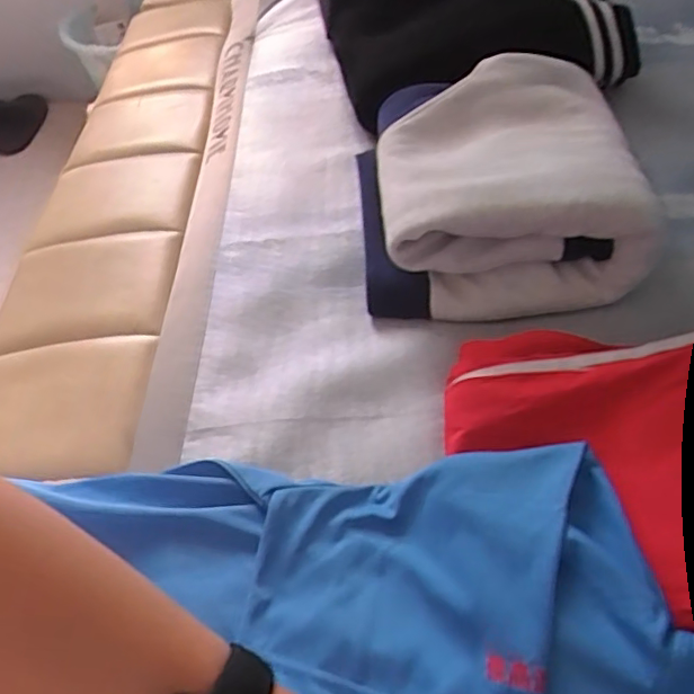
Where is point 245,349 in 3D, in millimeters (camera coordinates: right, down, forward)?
(-92, 3, 566)

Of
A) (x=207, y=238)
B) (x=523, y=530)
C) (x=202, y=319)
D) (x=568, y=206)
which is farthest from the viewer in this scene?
(x=207, y=238)

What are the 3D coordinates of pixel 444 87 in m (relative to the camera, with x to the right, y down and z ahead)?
(0.099, -0.263, 0.636)

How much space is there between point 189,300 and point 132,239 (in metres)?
0.147

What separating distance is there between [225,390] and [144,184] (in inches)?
15.12

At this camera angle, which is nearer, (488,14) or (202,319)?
(202,319)

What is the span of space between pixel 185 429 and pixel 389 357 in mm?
179

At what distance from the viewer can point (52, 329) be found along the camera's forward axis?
647mm

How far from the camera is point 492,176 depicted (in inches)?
20.54

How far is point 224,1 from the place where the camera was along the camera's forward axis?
107.2 centimetres

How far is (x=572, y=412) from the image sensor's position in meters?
0.436

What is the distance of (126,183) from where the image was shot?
80.8 cm

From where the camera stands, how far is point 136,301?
659 mm

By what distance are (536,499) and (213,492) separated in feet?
0.744

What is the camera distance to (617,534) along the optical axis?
0.379 metres

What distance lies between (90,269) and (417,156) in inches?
14.78

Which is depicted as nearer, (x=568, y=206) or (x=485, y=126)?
(x=568, y=206)

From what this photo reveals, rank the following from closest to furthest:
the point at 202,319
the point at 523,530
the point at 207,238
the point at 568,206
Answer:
1. the point at 523,530
2. the point at 568,206
3. the point at 202,319
4. the point at 207,238

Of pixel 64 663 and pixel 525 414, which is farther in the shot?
pixel 525 414

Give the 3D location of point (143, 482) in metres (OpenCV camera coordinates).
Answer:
(-0.153, 0.102, 0.472)

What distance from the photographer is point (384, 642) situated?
1.258ft

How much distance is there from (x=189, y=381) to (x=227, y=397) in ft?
0.142

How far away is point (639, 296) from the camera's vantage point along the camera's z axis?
525mm
